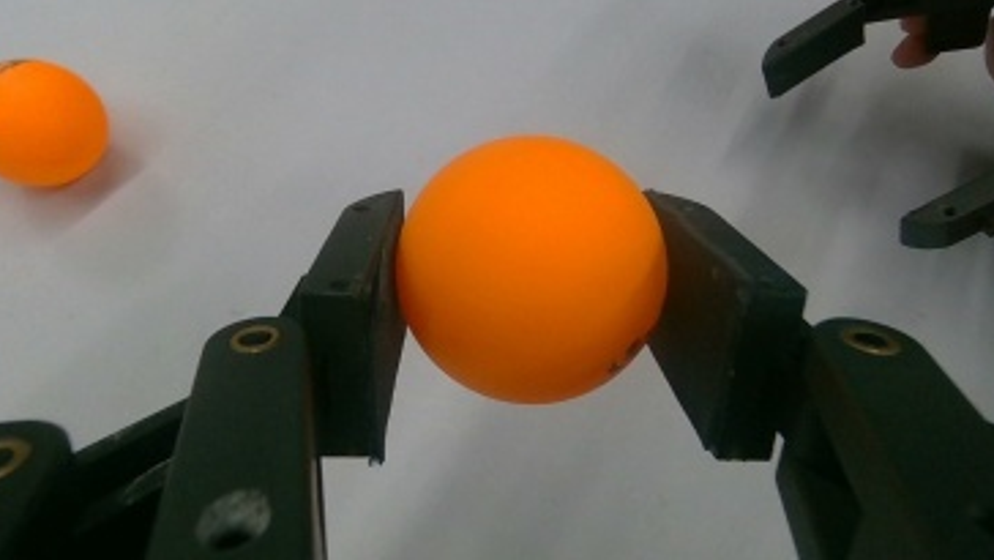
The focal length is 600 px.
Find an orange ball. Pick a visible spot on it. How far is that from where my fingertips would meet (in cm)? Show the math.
Where the fingertips would meet: pixel (514, 242), depth ≈ 11.2 cm
Orange ball: pixel (28, 113), depth ≈ 17.7 cm
Forward = object depth − fingertip depth = 17.7 − 11.2 = 6.5 cm
Right of the fingertips ≈ -14.0 cm
Down from the fingertips ≈ -3.8 cm
Straight-line distance = √(forward² + right² + down²) = √(6.5² + (-14.0)² + (-3.8)²) = 15.9 cm
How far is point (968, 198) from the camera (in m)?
0.175
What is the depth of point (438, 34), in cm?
26.4
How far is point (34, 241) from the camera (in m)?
0.192
